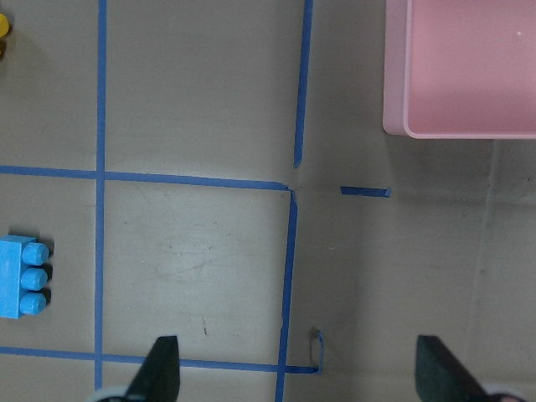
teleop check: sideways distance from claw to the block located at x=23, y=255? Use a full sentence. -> The lateral shift required before the jaws line up with the block located at x=23, y=255 is 0.310 metres left.
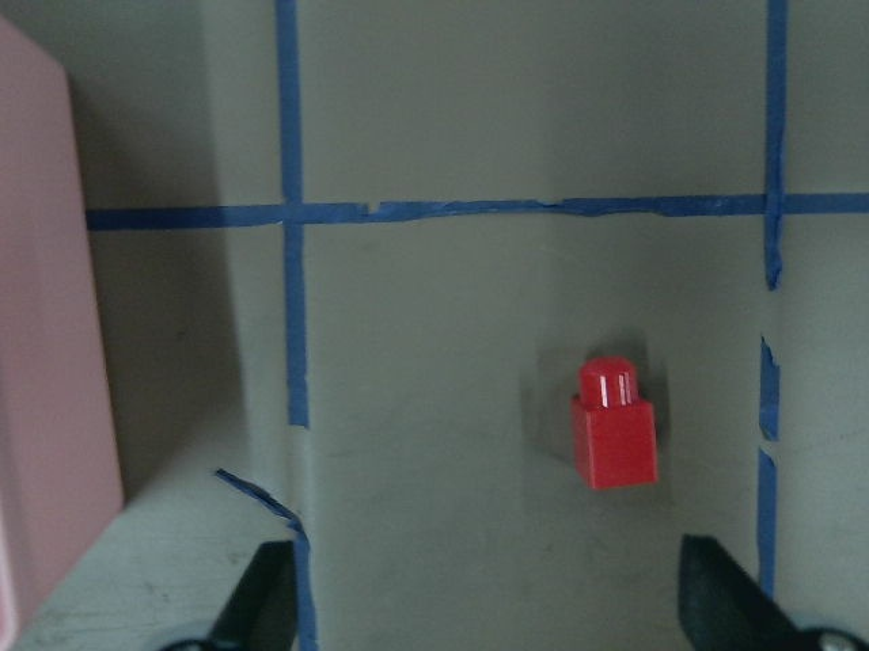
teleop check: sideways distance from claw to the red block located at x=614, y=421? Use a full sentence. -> The lateral shift required before the jaws line up with the red block located at x=614, y=421 is 0.068 metres right.
